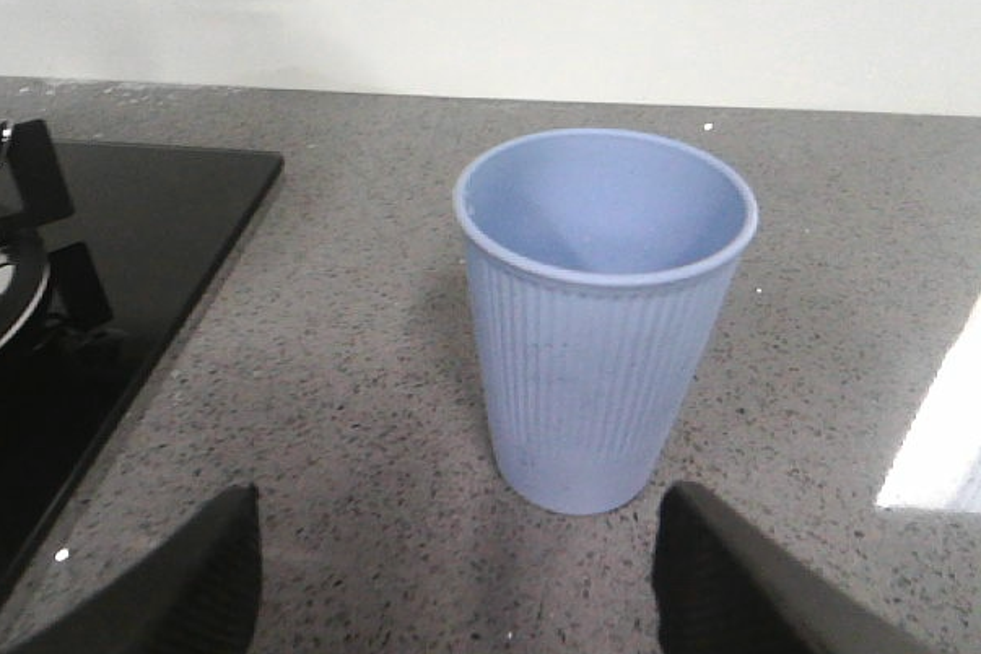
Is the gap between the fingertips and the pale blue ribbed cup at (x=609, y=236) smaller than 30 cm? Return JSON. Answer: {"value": true}
